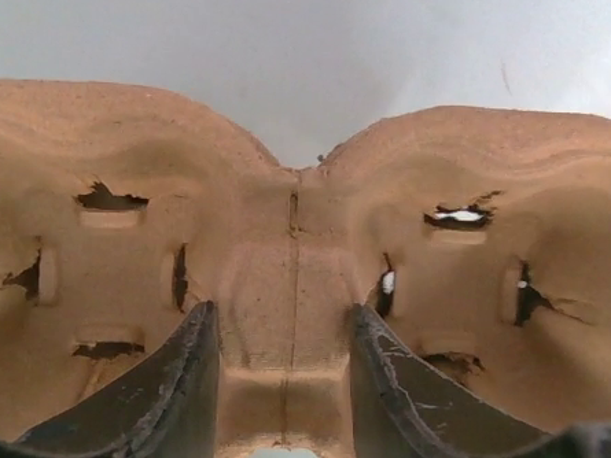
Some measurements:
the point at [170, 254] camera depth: 17.5 cm
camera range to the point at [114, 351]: 17.7 cm
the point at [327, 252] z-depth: 14.5 cm
